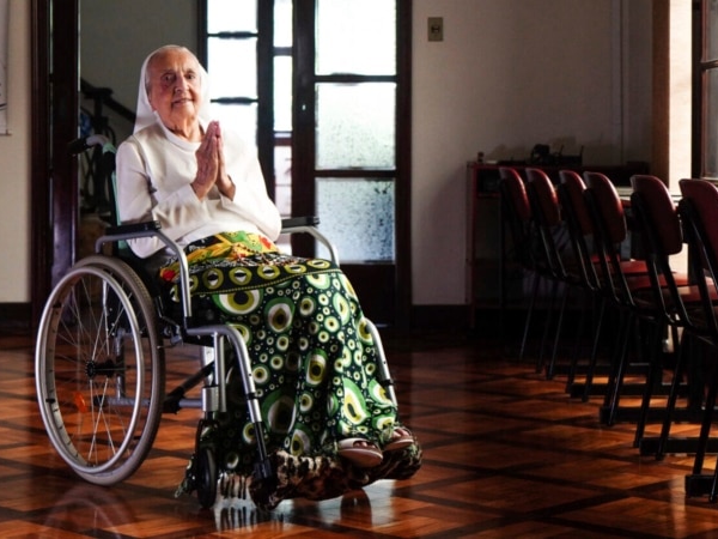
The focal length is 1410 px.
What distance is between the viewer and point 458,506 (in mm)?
3482

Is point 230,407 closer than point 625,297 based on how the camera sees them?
Yes

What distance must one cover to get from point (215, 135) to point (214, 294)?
1.65 ft

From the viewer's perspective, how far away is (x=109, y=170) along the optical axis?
3988mm

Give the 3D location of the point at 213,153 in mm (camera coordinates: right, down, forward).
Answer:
(-387, -308, 3755)

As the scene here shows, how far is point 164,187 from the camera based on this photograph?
387cm

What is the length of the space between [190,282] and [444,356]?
298 centimetres

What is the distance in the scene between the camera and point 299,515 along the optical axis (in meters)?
3.38

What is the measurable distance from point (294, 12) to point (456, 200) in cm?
127

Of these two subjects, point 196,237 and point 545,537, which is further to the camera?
point 196,237

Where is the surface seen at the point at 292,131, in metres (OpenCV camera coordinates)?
(-0.34, -0.71, 7.30)

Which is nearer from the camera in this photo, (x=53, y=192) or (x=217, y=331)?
(x=217, y=331)

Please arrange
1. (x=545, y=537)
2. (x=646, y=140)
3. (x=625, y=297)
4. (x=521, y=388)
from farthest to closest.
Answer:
(x=646, y=140), (x=521, y=388), (x=625, y=297), (x=545, y=537)

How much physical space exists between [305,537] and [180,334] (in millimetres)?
648

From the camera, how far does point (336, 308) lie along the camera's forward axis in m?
3.42

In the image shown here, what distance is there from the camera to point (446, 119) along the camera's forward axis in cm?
729

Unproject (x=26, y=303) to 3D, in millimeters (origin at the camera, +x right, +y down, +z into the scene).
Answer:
(-1738, 178, 7356)

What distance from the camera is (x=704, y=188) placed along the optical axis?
132 inches

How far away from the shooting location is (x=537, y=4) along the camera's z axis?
23.9ft

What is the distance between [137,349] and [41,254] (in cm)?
400

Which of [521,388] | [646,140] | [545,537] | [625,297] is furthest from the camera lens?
[646,140]

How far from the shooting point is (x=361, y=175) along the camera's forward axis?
731 centimetres

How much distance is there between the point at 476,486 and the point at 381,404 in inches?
18.1
